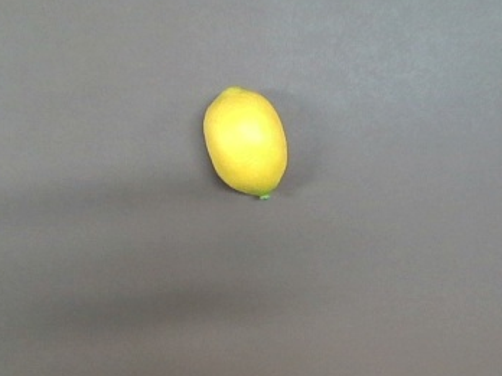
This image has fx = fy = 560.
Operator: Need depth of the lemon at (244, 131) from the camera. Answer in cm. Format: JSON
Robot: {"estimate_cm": 42.8}
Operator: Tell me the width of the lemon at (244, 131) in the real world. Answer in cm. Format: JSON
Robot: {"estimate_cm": 6.3}
